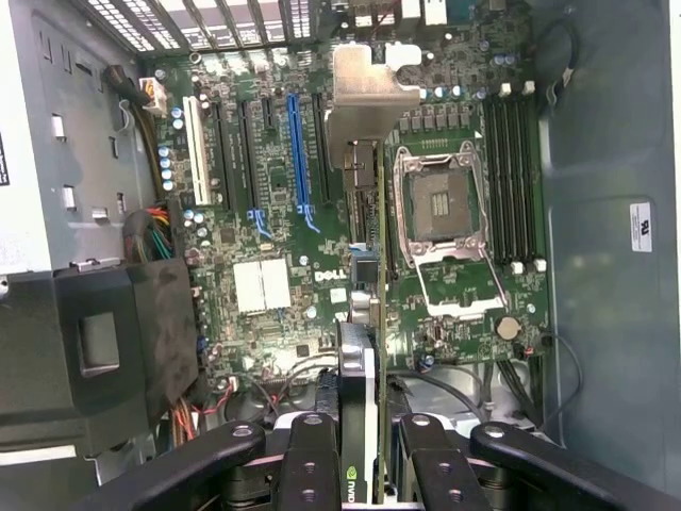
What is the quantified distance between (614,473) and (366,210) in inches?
11.34

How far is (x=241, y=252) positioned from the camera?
35.5 cm

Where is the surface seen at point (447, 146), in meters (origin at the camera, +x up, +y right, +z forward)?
(0.097, 0.092, 0.355)

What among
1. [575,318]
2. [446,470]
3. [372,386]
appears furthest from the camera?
[575,318]

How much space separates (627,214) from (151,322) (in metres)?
0.31

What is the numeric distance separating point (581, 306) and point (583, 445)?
0.12 metres

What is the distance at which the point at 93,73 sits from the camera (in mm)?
268

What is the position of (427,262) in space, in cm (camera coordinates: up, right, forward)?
(-0.2, 7.3, 34.9)

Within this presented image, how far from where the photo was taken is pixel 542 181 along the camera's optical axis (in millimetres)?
361

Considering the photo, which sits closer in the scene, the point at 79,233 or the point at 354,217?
the point at 79,233

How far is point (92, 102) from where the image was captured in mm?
264

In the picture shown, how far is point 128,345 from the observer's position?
23.5 cm

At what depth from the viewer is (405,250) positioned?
359 millimetres

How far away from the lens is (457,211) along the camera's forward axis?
35.9 cm

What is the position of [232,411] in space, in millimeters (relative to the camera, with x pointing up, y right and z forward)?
(-132, -94, 365)

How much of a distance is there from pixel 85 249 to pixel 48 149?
0.187 feet

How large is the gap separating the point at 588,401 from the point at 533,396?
0.07 meters

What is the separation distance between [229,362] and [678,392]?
1.030 feet

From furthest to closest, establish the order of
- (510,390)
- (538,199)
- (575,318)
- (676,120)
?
(510,390) > (538,199) > (575,318) > (676,120)

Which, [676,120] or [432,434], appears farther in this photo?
[676,120]

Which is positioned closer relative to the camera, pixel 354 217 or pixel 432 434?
pixel 432 434

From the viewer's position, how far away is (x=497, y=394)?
0.40 metres

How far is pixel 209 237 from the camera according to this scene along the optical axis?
0.35 meters
